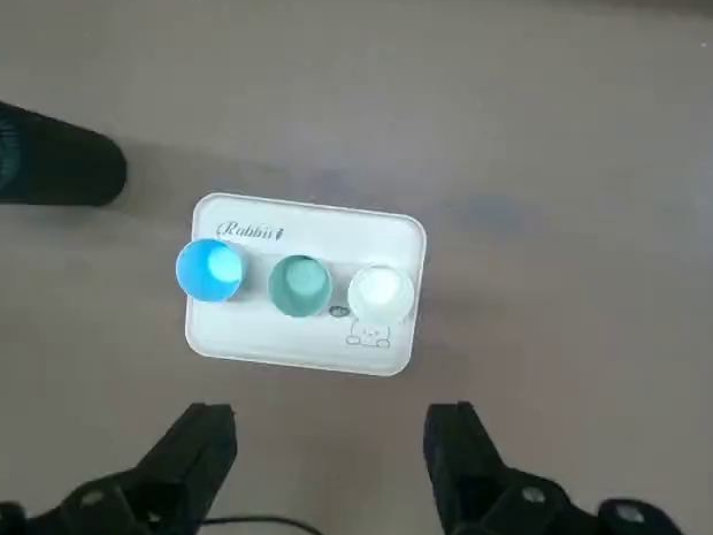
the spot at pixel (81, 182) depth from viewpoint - 49.3cm
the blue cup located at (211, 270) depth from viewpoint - 55.6cm
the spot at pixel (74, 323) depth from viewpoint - 60.6cm
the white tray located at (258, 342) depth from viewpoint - 61.1cm
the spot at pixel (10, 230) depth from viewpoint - 59.1cm
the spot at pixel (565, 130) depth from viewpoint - 58.5cm
